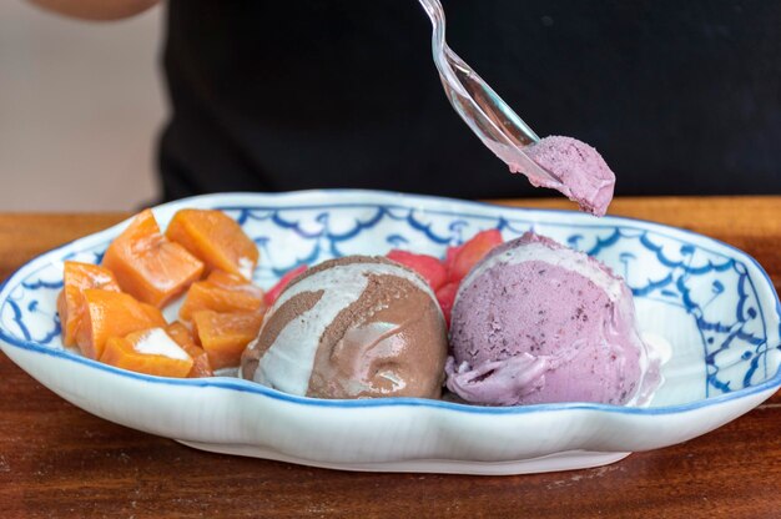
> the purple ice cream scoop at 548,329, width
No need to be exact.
0.06m.
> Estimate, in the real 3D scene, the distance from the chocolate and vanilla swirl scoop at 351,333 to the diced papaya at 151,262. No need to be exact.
0.08m.
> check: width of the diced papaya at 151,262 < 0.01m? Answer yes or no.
No.
